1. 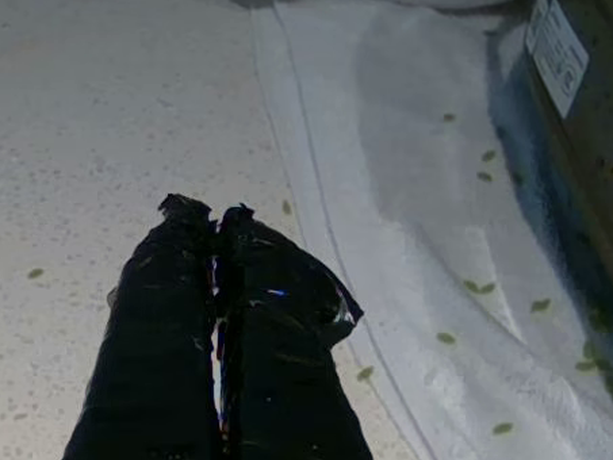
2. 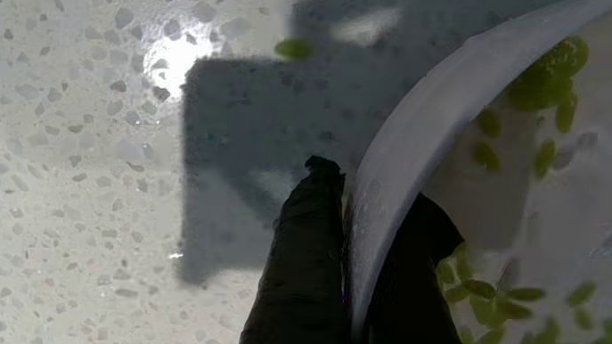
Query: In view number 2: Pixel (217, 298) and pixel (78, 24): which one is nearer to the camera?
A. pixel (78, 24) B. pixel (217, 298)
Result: A
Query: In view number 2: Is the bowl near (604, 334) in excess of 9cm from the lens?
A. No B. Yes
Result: B
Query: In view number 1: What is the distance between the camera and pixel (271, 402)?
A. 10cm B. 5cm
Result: A
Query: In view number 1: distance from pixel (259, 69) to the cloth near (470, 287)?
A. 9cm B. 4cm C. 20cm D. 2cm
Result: C
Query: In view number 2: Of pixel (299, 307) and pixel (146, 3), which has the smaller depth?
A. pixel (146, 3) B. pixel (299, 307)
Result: B
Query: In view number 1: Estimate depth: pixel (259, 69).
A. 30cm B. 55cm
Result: B
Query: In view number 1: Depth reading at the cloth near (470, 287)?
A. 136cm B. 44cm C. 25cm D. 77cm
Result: B
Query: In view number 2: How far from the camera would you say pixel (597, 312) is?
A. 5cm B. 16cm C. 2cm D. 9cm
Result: B
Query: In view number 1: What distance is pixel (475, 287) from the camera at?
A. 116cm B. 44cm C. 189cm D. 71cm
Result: B
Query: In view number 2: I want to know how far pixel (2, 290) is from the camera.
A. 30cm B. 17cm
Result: B
